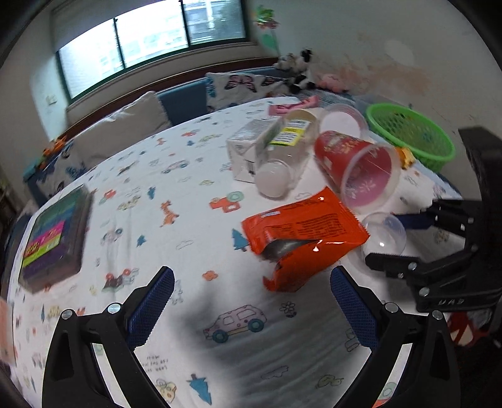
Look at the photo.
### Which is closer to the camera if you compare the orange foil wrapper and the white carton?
the orange foil wrapper

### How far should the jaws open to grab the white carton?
about 4.7 centimeters

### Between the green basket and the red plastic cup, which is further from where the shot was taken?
the green basket

